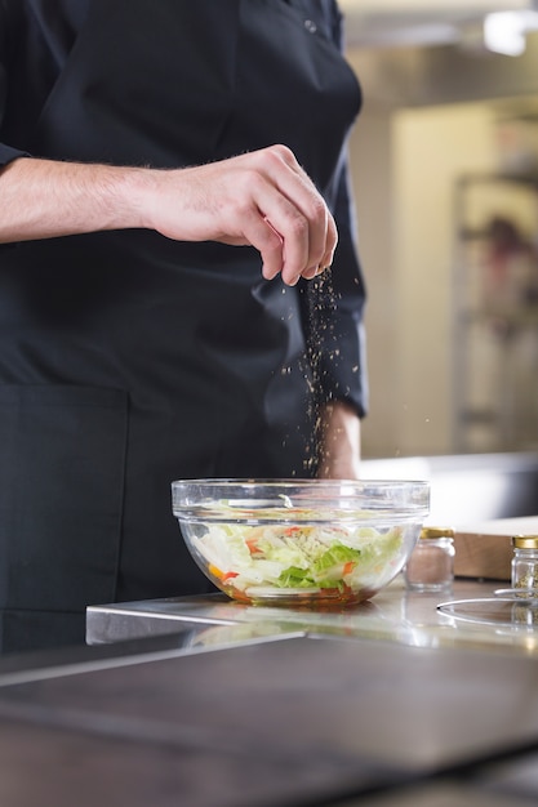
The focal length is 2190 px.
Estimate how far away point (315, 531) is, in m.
1.98
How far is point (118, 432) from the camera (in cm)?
223.1
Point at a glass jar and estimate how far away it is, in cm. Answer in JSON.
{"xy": [431, 561], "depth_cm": 213.1}
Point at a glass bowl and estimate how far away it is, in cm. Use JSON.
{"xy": [301, 536], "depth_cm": 197.9}
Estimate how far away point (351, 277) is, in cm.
261.4
